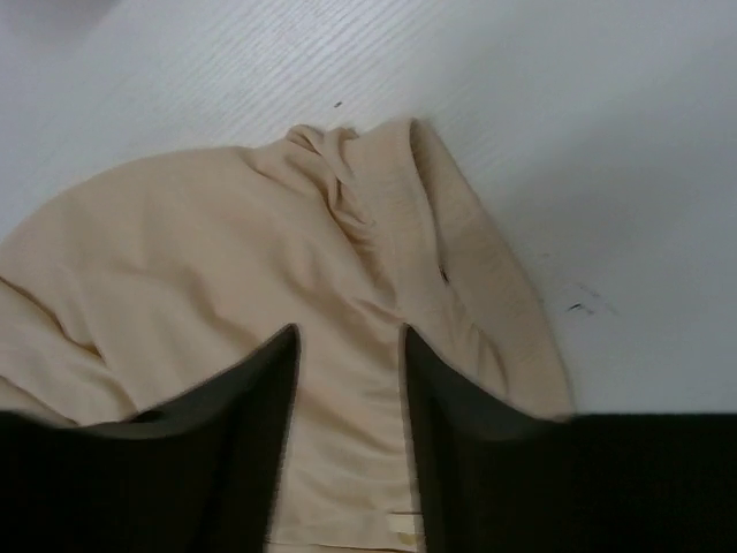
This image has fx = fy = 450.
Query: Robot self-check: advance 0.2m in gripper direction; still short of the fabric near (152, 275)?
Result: No.
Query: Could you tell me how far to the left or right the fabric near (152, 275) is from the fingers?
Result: 5.4in to the left.
